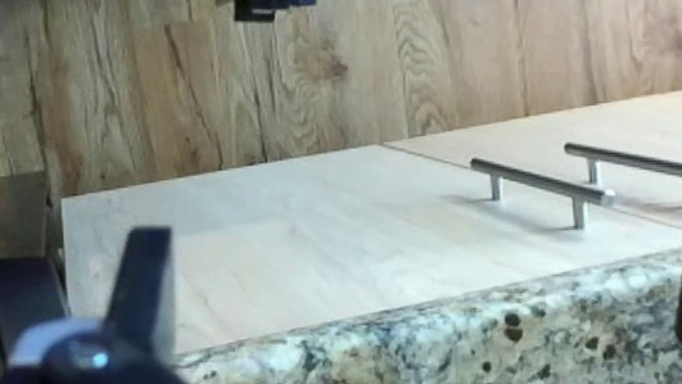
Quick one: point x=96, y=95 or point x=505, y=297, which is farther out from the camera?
Of point x=505, y=297 and point x=96, y=95, the one sitting further away is point x=96, y=95.

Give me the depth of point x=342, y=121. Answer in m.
The range from the camera to point x=342, y=121 is 1.3 meters.

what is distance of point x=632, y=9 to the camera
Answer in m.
In this image, the depth of point x=632, y=9 is roughly 1.5 meters.

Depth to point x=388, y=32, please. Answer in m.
The photo places point x=388, y=32 at a depth of 1.4 meters.

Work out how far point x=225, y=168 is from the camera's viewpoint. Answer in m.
The z-distance from the camera to point x=225, y=168 is 1.3 meters.

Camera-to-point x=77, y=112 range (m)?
The distance from the camera to point x=77, y=112 comes out to 1.2 meters.

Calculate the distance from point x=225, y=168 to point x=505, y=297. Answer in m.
Point x=225, y=168 and point x=505, y=297 sit about 0.8 meters from each other.

